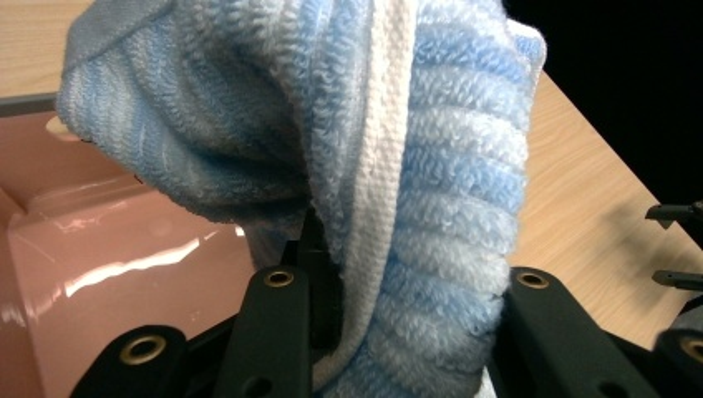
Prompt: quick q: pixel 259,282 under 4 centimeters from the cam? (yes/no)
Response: No

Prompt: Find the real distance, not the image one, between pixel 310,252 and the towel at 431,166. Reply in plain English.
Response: distance from pixel 310,252 to the towel at 431,166 is roughly 3.2 centimeters

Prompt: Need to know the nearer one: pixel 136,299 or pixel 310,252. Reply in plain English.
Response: Out of pixel 136,299 and pixel 310,252, closest to the camera is pixel 310,252.

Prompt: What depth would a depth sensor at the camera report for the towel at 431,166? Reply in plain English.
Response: Looking through the camera, the towel at 431,166 is about 6.7 centimeters away.

